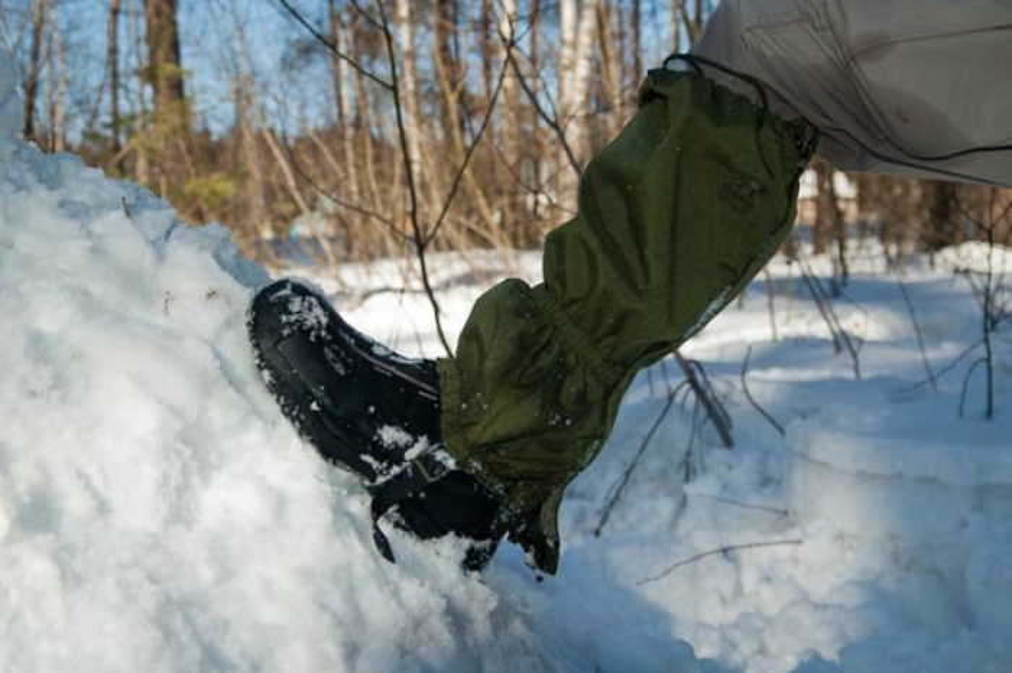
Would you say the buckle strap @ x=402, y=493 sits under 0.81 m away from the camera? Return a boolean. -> false
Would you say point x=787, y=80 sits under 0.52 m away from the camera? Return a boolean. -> false
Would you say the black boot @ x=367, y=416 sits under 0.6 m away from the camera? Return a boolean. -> false
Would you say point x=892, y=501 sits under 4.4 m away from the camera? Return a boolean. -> true
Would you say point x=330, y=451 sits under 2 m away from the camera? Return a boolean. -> true
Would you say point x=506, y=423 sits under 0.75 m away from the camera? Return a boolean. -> false
